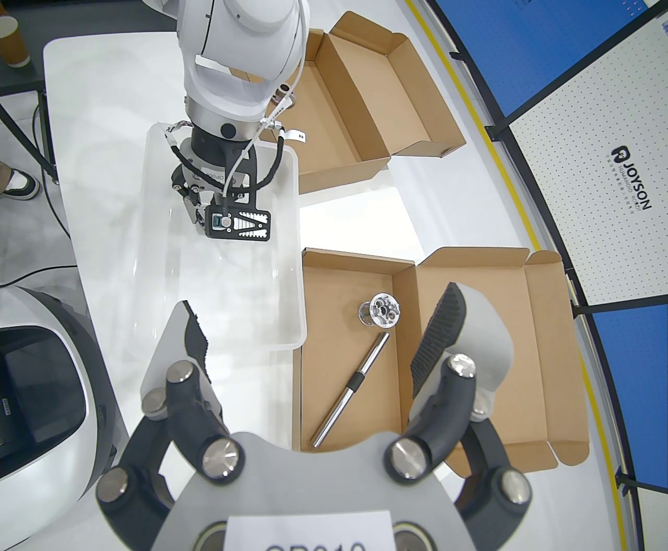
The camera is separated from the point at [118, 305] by 13 inches.
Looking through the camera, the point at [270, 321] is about 16 inches away.
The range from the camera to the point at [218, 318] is 15 inches.
